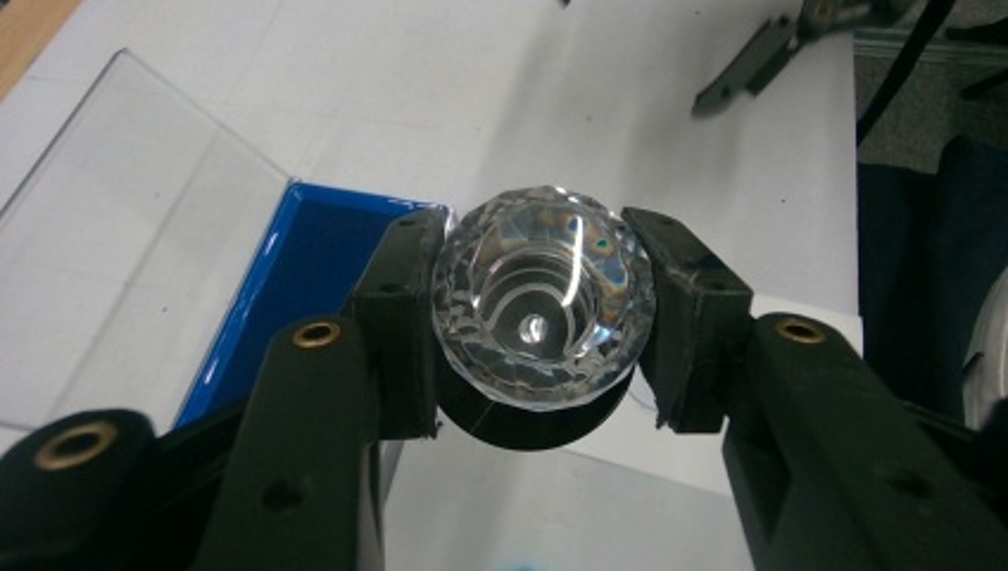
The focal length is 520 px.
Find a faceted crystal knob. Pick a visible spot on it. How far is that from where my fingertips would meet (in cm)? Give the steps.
Where the fingertips would meet: pixel (527, 263), depth: about 10.8 cm
Faceted crystal knob: pixel (543, 291), depth: about 10.0 cm
Ahead = object depth - fingertip depth = 10.0 - 10.8 = -0.8 cm
Right of the fingertips: about 0.3 cm
Down from the fingertips: about 0.6 cm
Straight-line distance = sqrt(ahead^2 + right^2 + down^2) = sqrt((-0.8)^2 + 0.3^2 + 0.6^2) = 1.0 cm
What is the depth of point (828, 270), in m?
0.226
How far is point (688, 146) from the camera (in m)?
0.259
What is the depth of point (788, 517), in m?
0.064
